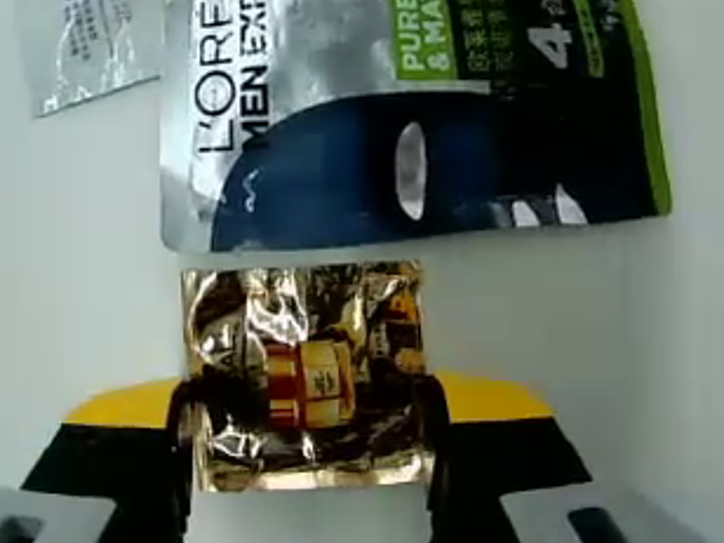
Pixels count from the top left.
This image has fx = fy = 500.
Prompt: What depth does the camera see the small silver sachet at [90, 15] at? Answer in cm.
Response: 11.5

Prompt: What's the straight distance from the spot at [90, 215] over to the small silver sachet at [90, 15]? Answer in cm.
Response: 6.0

Prompt: Say how far the spot at [313, 186] is from the crinkled gold sachet at [306, 339]. Answer in cm.
Response: 4.0

Prompt: Report the depth value at the crinkled gold sachet at [306, 339]. Answer in cm.
Response: 12.9

Prompt: camera to the spot at [90, 215] distance pls
Answer in cm.
Response: 12.0

